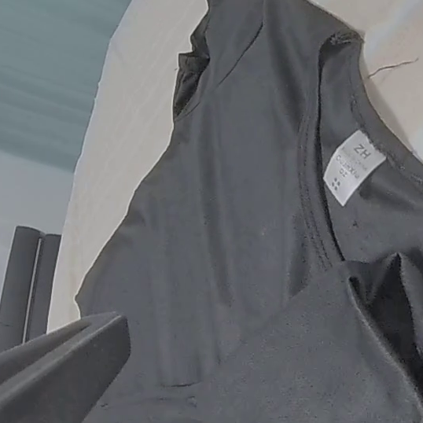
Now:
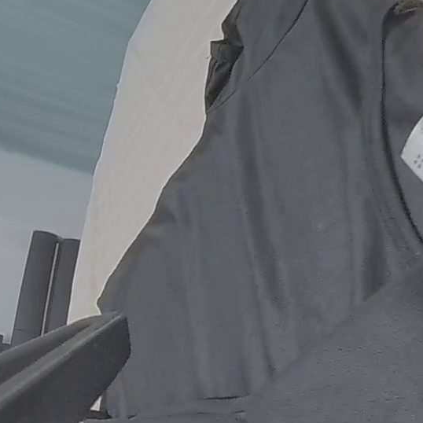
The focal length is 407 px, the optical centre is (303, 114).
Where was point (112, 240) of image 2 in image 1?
[90, 238]
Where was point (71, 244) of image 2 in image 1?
[53, 240]
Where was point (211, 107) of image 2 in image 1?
[179, 116]
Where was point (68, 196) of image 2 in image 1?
[50, 193]
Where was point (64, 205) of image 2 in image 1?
[46, 202]
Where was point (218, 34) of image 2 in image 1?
[187, 46]
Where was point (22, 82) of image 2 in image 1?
[5, 77]
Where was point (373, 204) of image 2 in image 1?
[302, 217]
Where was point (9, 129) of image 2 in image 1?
out of view
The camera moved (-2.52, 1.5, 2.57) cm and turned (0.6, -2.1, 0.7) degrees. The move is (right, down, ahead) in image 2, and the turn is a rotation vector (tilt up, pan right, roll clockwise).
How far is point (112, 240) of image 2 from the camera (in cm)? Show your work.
In image 1: (90, 238)
Lens distortion: too large to triangulate
Depth: about 67.2 cm
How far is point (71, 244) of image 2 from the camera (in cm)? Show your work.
In image 1: (53, 240)
Lens distortion: too large to triangulate
Depth: about 211.1 cm
